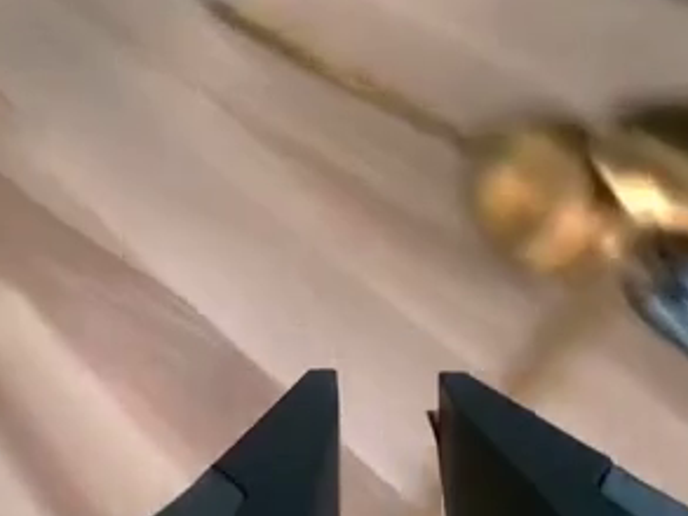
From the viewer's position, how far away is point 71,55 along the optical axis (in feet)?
1.148

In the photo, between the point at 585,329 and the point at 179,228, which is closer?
the point at 585,329

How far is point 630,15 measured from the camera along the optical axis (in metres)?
0.262

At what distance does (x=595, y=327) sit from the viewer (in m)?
0.227

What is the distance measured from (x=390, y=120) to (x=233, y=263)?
0.254 feet

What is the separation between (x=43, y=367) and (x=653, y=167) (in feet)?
0.743

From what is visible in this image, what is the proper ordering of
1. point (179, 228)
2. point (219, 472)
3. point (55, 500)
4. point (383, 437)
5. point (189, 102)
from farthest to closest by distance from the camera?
1. point (189, 102)
2. point (179, 228)
3. point (55, 500)
4. point (383, 437)
5. point (219, 472)

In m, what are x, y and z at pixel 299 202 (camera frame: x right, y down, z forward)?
(-0.016, -0.020, 0.278)

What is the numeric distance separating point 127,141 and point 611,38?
0.192 metres

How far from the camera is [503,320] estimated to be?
23.7cm

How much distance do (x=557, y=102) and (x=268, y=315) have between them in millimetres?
122

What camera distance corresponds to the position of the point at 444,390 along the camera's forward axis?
0.330ft

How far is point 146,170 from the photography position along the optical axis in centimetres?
30.8

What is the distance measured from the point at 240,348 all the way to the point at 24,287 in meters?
0.106

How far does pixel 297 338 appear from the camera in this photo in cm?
25.8

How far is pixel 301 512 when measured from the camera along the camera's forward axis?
65 millimetres

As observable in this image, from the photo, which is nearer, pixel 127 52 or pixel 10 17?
pixel 127 52

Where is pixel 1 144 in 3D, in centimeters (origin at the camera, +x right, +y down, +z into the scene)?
(-15.7, -5.2, 34.3)

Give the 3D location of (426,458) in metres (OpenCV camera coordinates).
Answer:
(0.025, 0.060, 0.229)

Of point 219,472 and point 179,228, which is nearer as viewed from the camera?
point 219,472

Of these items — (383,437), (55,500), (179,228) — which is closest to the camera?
(383,437)

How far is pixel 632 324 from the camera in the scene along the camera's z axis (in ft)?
0.735

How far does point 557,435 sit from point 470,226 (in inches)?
6.82
